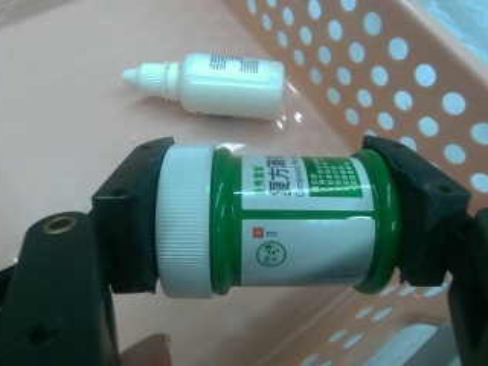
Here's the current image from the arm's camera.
The true width of the small white dropper bottle at column 218, row 75 is 30 mm.
From where the picture was taken, the small white dropper bottle at column 218, row 75 is about 163 mm away.
Tip to tip, the small white dropper bottle at column 218, row 75 measures about 84 mm.
Measured in 3D, the distance from the small white dropper bottle at column 218, row 75 to the green jar at column 287, row 221 is 113 mm.
